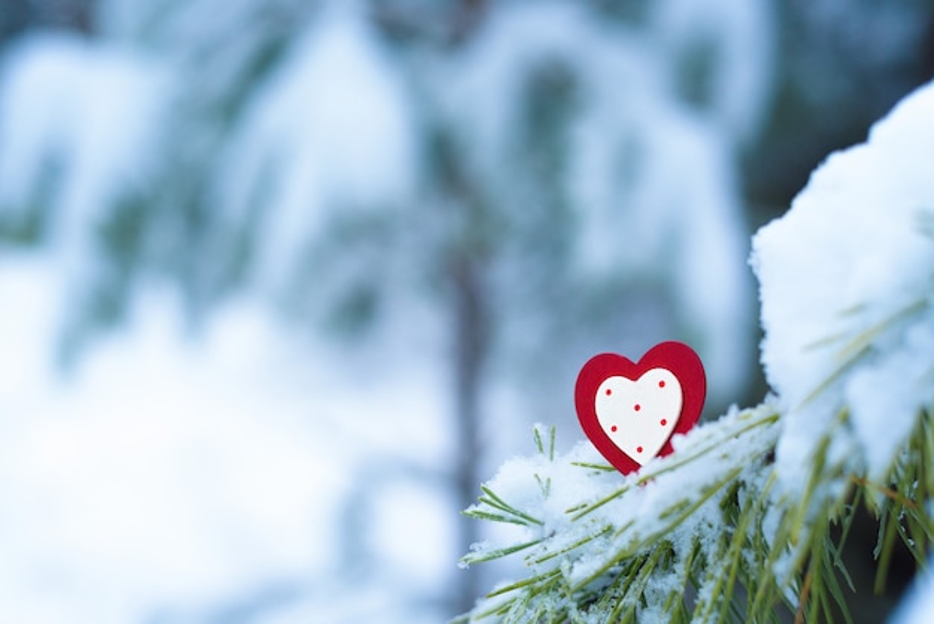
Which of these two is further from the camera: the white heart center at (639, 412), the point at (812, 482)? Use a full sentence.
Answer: In this photo, of the white heart center at (639, 412) and the point at (812, 482), the more distant one is the white heart center at (639, 412).
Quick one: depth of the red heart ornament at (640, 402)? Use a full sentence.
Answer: Judging by eye, the red heart ornament at (640, 402) is 40.3cm from the camera.
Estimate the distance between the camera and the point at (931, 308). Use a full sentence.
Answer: The distance from the camera to the point at (931, 308) is 31.2cm.
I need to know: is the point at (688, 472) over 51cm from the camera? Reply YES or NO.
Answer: NO
